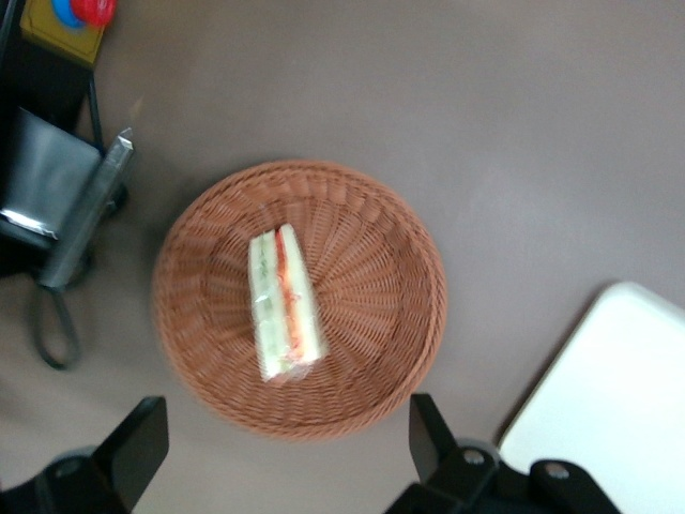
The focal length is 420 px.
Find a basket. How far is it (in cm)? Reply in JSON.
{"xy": [377, 273], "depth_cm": 45.6}
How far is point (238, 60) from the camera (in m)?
0.416
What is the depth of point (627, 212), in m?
0.456
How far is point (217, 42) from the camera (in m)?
0.412
